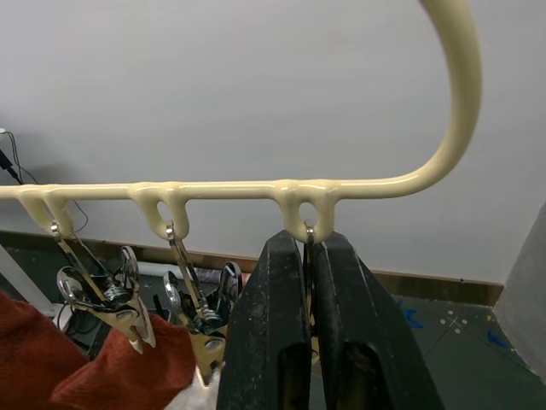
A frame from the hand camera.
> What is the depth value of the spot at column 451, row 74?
Roughly 6.9 cm.
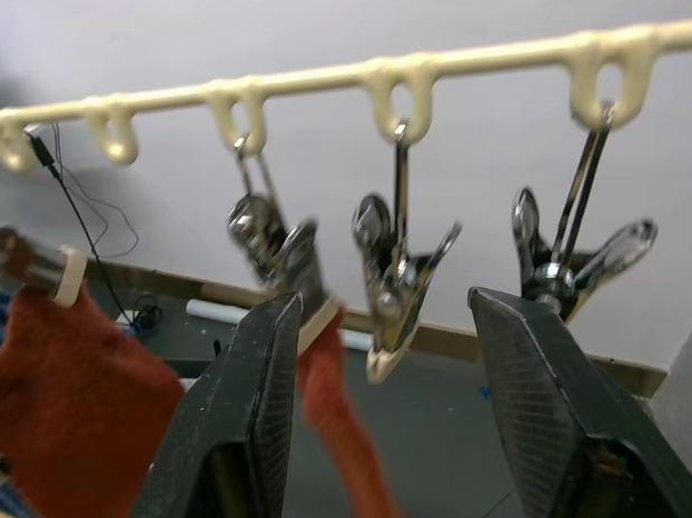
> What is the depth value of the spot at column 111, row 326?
Roughly 21.3 cm.
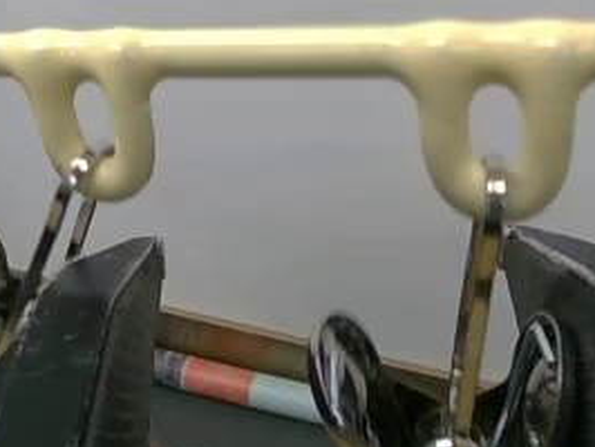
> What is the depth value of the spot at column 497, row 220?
Roughly 10.4 cm.
